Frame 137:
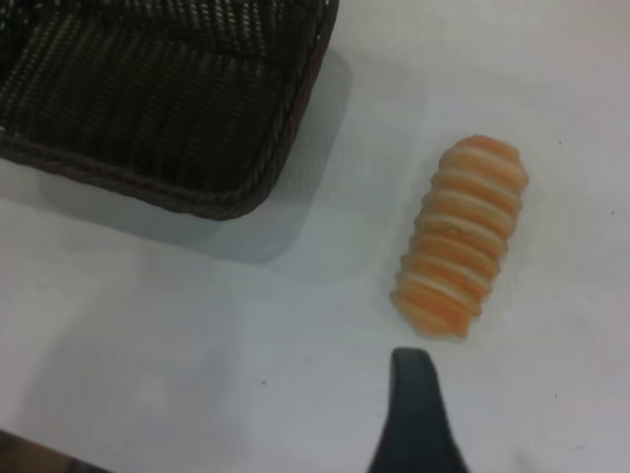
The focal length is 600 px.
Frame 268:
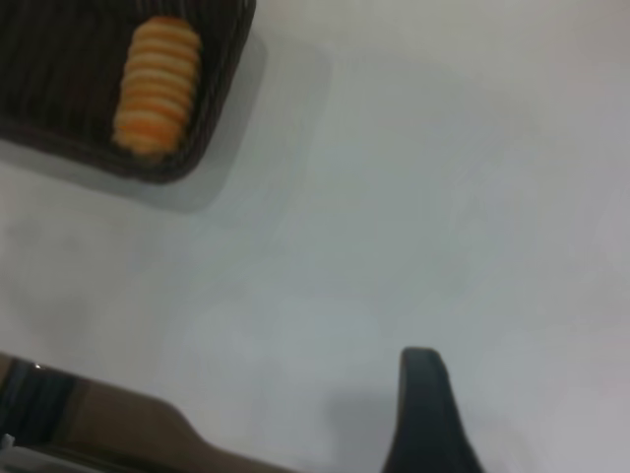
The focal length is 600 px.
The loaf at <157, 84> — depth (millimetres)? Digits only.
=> 513
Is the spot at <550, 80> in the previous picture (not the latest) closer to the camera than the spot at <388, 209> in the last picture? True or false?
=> true
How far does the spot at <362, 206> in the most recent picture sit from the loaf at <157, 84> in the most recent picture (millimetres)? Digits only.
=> 210
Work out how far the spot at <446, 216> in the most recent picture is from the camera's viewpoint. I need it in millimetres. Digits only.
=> 558
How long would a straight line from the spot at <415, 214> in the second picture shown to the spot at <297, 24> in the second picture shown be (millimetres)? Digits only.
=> 227
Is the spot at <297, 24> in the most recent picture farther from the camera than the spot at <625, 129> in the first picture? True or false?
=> true
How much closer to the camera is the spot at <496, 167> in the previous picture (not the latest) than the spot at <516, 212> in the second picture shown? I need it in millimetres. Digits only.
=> 146
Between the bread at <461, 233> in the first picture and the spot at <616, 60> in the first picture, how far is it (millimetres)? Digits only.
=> 215
